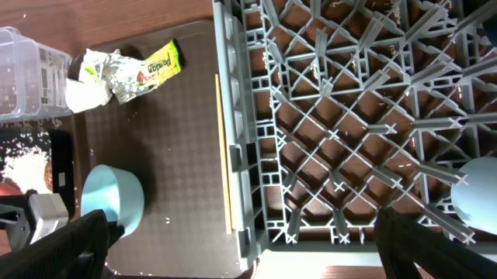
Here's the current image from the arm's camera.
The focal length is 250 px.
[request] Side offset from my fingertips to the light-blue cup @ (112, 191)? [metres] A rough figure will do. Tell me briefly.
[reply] 0.20 metres left, approximately.
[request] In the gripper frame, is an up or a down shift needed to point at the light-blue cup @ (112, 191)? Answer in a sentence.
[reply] Move the gripper down.
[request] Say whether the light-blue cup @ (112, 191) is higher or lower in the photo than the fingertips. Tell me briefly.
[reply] The light-blue cup @ (112, 191) is higher in the photo.
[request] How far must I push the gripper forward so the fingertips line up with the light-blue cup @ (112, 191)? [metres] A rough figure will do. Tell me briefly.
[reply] 0.24 metres ahead.
